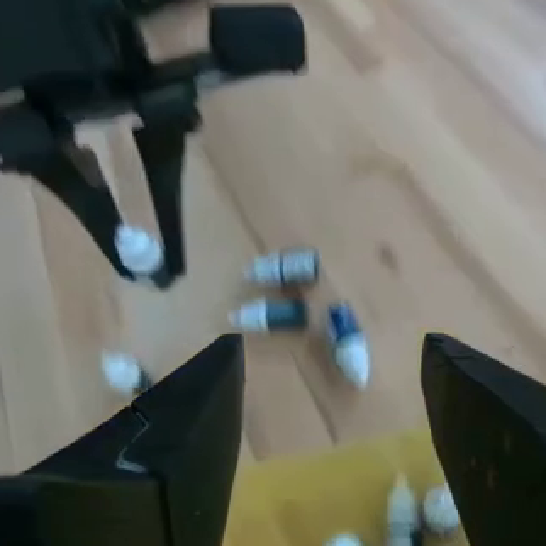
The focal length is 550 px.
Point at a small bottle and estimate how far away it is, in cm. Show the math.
Location: (346, 333)
Edge pixels: (339, 302), (359, 388)
Apparent size = √((359 - 339)² + (388 - 302)²) = 88 px
Actual size ≈ 5.0 cm
Depth = focal length × actual size / apparent size = 550 × 5.0 / 88 = 31.2 cm
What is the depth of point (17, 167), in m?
0.235
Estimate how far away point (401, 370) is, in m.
0.317
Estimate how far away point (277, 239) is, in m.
0.379
